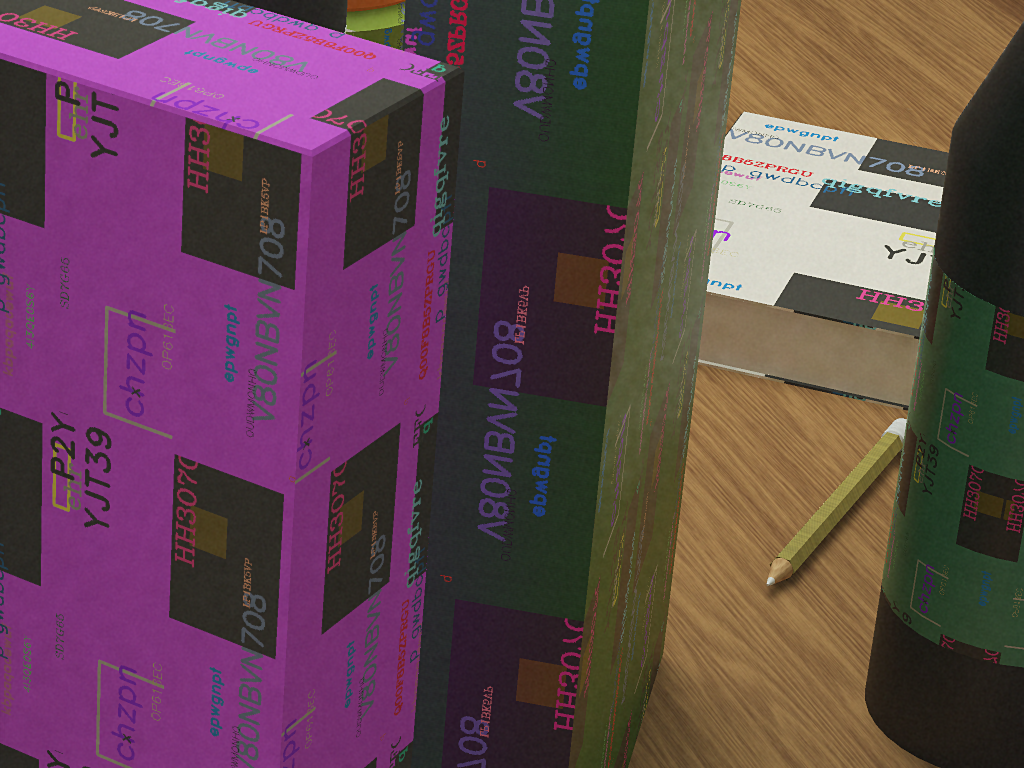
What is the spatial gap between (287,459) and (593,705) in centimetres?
23.0

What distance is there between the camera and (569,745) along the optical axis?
74.9 cm

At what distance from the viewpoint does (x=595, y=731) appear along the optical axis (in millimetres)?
802

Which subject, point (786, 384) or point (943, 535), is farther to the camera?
point (786, 384)

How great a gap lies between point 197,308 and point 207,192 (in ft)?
0.078

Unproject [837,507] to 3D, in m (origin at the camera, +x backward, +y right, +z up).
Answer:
(-1.044, 0.108, -0.041)

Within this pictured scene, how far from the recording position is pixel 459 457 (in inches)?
28.36

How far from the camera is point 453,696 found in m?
0.750

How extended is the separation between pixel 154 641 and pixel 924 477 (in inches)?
13.60

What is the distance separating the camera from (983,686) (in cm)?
90.9

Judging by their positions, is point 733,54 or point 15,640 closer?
point 15,640

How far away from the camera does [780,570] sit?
1007 millimetres

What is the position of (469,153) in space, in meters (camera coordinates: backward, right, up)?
(-0.686, -0.009, 0.050)

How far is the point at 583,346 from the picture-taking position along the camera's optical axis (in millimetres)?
701

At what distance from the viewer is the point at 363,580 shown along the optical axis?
613mm

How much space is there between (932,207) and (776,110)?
16.8 centimetres

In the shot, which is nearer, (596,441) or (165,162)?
(165,162)
